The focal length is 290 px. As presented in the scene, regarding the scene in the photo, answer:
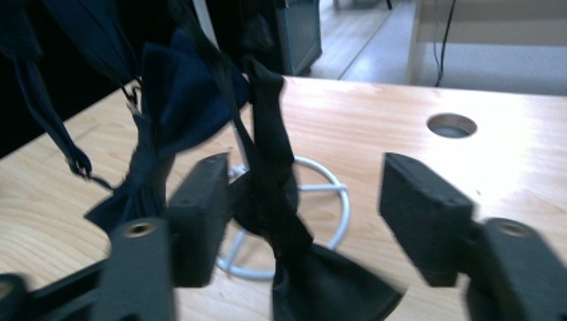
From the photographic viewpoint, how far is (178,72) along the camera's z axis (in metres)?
0.130

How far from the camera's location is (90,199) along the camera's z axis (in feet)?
1.028

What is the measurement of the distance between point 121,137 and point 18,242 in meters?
0.170

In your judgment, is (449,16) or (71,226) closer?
(71,226)

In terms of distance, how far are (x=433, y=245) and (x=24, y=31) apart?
0.158 metres

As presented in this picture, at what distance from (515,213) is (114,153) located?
433 mm

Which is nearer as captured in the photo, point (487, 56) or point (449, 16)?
point (449, 16)

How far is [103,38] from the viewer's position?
11.1cm

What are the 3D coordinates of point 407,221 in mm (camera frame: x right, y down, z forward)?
(36, 17, 83)

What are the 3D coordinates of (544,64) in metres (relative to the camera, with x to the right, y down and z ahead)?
(1.441, -0.525, 1.590)

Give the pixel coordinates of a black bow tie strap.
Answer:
(273,166)

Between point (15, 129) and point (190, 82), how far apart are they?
1157 millimetres

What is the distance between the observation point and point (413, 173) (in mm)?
83

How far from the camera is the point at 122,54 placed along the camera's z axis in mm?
116

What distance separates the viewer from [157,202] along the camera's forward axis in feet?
0.418

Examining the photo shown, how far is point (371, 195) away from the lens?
260 millimetres

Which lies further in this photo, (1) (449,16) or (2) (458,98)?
(1) (449,16)

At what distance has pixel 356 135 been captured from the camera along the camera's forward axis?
33.0cm
